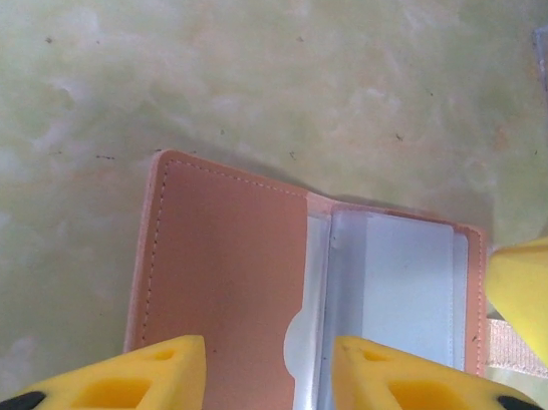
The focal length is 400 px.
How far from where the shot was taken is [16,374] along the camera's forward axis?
0.363ft

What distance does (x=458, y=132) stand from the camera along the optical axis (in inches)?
7.46

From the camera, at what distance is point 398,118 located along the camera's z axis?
0.176 m

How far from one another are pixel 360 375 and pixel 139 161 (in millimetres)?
95

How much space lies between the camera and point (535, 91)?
21.6 cm

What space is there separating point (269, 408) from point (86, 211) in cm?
8.8

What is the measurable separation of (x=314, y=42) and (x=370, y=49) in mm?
28

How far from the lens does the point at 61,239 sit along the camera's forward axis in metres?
0.119

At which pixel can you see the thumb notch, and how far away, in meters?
[296,346], 0.139 meters

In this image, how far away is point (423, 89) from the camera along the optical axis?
0.601 feet

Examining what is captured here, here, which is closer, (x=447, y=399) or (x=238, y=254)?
(x=447, y=399)

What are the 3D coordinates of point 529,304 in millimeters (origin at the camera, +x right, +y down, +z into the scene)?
(77, 30, 120)

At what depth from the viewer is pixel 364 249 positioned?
0.153 metres

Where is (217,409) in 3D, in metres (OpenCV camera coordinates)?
(-0.018, 0.063, 0.120)

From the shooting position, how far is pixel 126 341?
0.121 meters

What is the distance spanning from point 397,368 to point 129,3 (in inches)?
5.38

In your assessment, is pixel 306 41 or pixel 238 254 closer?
pixel 238 254
